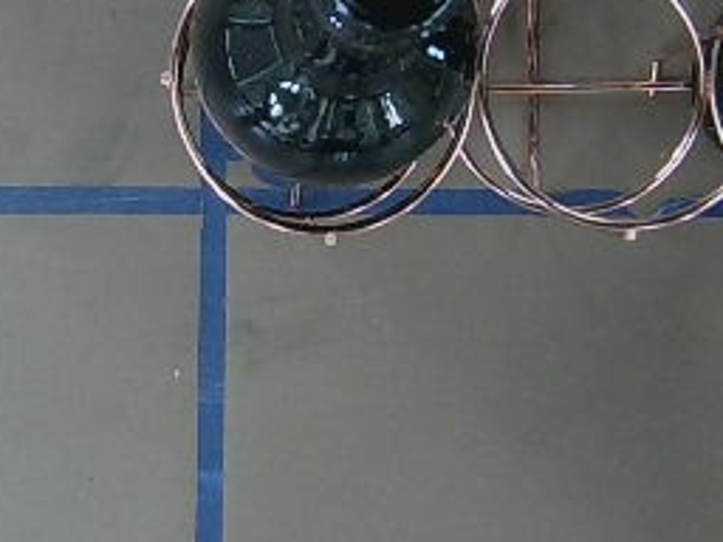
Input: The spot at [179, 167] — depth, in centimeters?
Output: Somewhere near 47.6 centimeters.
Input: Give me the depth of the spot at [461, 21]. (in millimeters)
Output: The depth is 312 millimeters.
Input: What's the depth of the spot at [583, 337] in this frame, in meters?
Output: Close to 0.498 meters.
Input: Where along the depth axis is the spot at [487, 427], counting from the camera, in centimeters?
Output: I'd say 49.8 centimeters.
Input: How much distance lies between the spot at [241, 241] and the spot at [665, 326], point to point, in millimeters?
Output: Roughly 161 millimeters in a straight line.
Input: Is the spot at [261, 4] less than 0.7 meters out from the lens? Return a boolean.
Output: True
